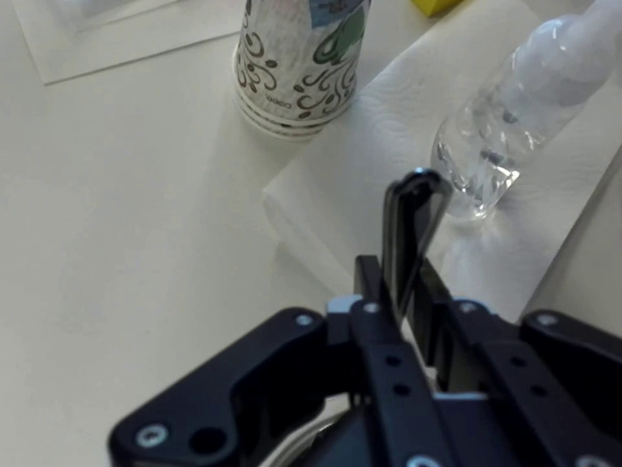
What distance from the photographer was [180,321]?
282 mm

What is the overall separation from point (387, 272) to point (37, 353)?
21.6 centimetres

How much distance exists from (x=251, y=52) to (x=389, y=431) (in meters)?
0.258

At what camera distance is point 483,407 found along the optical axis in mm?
94

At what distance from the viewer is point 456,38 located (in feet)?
1.260

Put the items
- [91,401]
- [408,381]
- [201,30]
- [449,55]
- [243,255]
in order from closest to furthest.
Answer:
[408,381]
[91,401]
[243,255]
[201,30]
[449,55]

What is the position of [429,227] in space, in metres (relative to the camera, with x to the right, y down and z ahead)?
(0.035, -0.002, 0.141)

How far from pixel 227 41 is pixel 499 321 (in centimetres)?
30.7

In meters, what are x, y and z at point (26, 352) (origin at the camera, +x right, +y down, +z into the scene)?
(-0.158, 0.066, 0.262)

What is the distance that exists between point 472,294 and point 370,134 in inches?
5.05

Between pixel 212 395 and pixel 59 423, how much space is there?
0.210 meters

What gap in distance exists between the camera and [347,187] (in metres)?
0.307

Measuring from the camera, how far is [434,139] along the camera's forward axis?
1.162ft

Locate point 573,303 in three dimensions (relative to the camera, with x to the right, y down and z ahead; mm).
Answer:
(182, 48, 333)

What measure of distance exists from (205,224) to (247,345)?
8.09 inches

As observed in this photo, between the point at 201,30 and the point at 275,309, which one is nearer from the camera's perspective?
the point at 275,309

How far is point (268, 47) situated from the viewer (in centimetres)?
27.1

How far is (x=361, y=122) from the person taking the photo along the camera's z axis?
0.335 m

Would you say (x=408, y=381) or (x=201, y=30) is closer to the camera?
(x=408, y=381)

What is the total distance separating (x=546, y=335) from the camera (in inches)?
4.55

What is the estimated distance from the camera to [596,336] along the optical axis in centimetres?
11.5

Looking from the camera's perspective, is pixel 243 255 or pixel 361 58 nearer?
pixel 243 255

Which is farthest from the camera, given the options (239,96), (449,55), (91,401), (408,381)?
(449,55)
